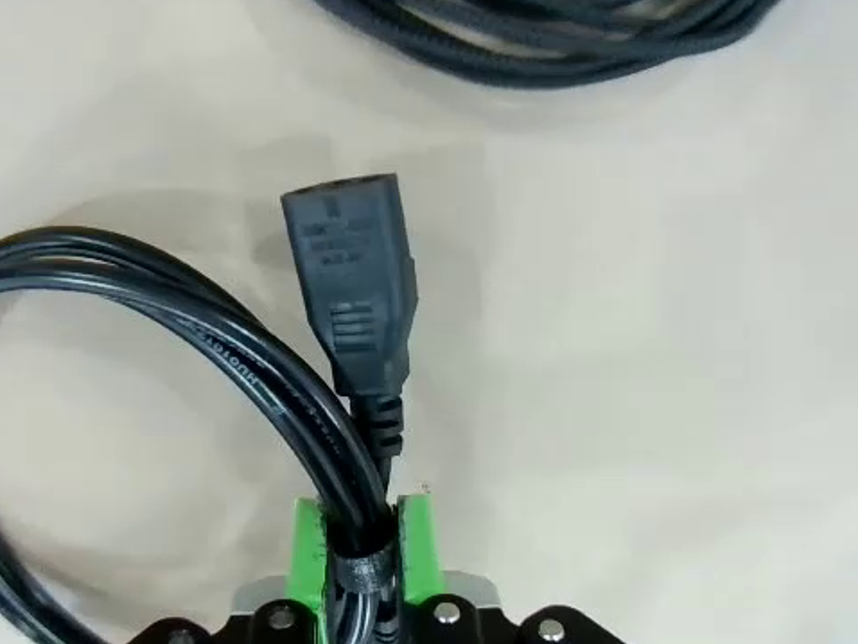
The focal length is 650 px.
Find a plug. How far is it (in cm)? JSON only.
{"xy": [352, 278], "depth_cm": 12.1}
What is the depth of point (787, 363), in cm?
17.1
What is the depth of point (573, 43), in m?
0.121
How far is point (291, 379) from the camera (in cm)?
12.7
